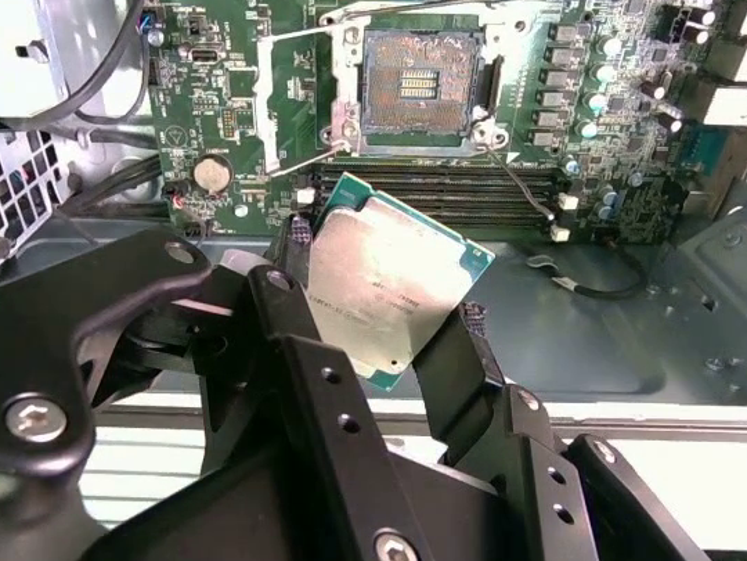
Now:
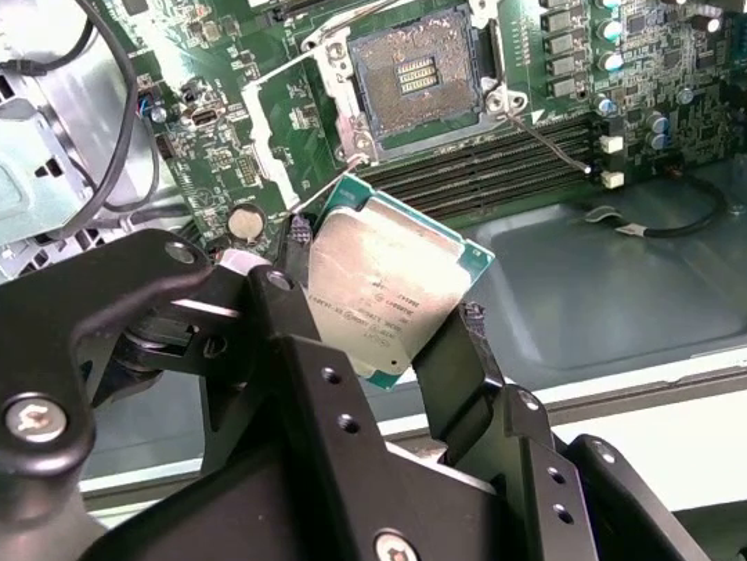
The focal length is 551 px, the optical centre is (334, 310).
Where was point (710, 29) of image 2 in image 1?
[672, 129]
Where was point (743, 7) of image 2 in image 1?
[703, 119]
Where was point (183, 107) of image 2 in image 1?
[183, 38]
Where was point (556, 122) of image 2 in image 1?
[526, 168]
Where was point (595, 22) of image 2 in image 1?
[584, 90]
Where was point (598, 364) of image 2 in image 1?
hidden
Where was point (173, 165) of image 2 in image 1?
[155, 93]
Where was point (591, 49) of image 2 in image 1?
[574, 112]
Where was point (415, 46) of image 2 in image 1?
[426, 57]
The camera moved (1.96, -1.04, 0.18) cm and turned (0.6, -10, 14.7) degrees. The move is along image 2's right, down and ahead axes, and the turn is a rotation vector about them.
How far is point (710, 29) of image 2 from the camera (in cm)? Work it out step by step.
Same point in image 1: (672, 129)
Lens distortion: small
With the camera's turn undone = (672, 129) rotated by (-0.6, 10, -14.7) degrees = (751, 10)
Parallax in x = 751 - 710 = 41 px
Pixels from centre = 751 - 334 = 417 px
Depth = (focal length * move right - pixels from centre * move ahead) / parallax = (551 * 1.96 - 417 * 0.18) / 41 = (1079.96 - 75.06) / 41 = 1004.9 / 41 = 24.5 cm
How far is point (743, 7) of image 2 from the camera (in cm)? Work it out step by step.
Same point in image 1: (703, 119)
Lens distortion: small
With the camera's turn undone = (703, 119) rotated by (-0.6, 10, -14.7) degrees = (786, -13)
Parallax in x = 786 - 743 = 43 px
Pixels from centre = 786 - 334 = 452 px
Depth = (focal length * move right - pixels from centre * move ahead) / parallax = (551 * 1.96 - 452 * 0.18) / 43 = (1079.96 - 81.36) / 43 = 998.6 / 43 = 23.2 cm
